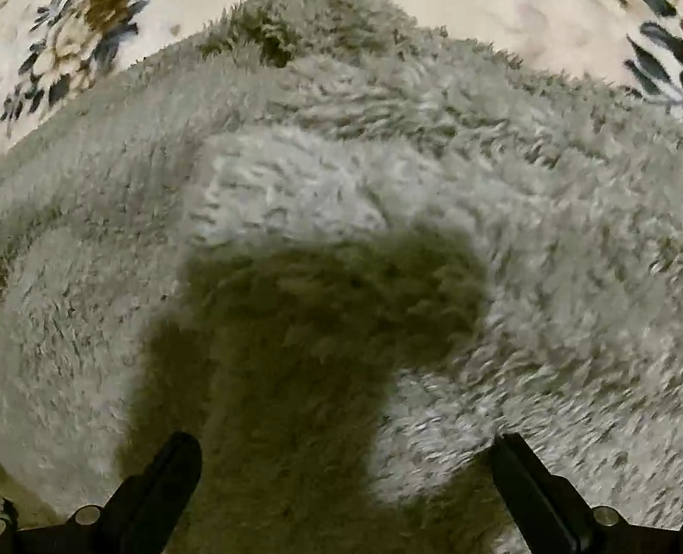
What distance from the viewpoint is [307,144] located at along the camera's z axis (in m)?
0.130

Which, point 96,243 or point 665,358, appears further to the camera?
point 96,243

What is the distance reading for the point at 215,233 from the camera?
0.135 metres

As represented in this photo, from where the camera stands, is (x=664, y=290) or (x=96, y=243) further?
(x=96, y=243)

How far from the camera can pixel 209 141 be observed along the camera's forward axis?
0.453 feet

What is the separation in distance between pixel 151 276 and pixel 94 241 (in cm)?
4.1

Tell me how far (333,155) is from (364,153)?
1.1cm

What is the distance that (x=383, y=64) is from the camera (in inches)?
5.08

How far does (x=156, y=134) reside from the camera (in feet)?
0.469

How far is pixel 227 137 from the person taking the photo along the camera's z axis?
0.136 m

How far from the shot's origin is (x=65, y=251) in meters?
0.151

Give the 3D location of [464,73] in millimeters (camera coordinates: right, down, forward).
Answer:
(46, -80, 124)

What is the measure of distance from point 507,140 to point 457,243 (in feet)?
0.145

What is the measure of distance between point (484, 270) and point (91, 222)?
170mm

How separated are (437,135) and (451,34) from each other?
6.2 centimetres

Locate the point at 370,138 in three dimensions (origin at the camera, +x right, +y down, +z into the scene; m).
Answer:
(0.010, -0.050, 0.127)

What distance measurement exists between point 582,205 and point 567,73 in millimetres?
69

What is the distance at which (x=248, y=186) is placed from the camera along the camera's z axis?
13.2 centimetres

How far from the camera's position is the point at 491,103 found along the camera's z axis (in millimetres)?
121

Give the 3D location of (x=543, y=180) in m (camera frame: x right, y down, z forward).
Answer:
(0.071, -0.036, 0.116)
